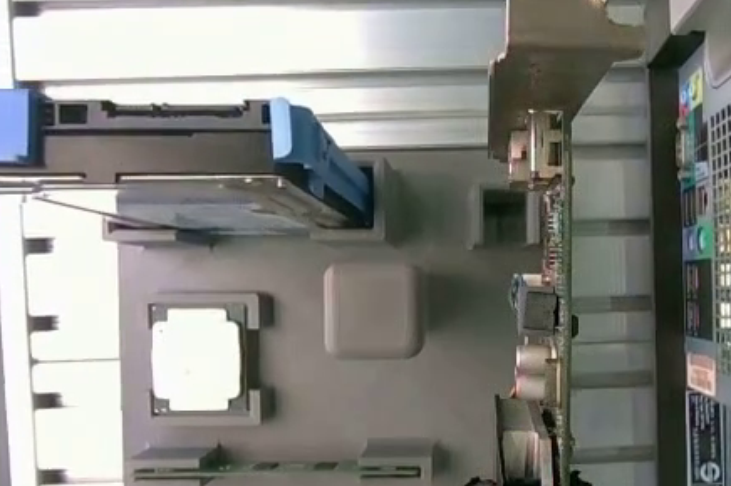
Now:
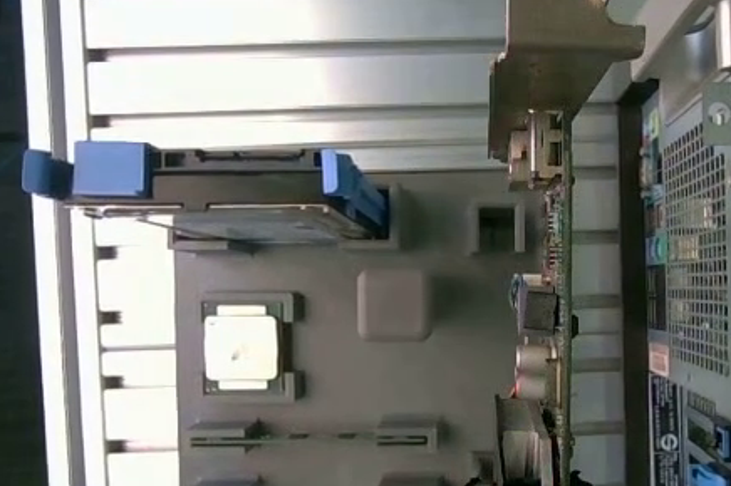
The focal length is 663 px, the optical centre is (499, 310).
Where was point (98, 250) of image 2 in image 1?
[27, 243]
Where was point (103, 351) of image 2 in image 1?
[33, 363]
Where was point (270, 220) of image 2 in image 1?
[214, 200]
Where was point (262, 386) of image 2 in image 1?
[222, 406]
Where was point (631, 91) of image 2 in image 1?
[668, 48]
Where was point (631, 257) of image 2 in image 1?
[664, 251]
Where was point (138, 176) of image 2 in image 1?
[20, 136]
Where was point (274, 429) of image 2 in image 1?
[236, 458]
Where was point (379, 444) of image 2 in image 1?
[363, 477]
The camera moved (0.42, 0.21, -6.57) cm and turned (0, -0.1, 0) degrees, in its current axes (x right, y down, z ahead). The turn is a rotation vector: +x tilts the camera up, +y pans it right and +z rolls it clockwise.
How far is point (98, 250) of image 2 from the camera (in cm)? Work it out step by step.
Same point in image 1: (27, 243)
Lens distortion: too large to triangulate
Depth by eye: about 40.4 cm
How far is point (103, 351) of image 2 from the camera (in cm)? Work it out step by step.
Same point in image 1: (33, 363)
Lens distortion: too large to triangulate
Depth by eye: about 40.5 cm
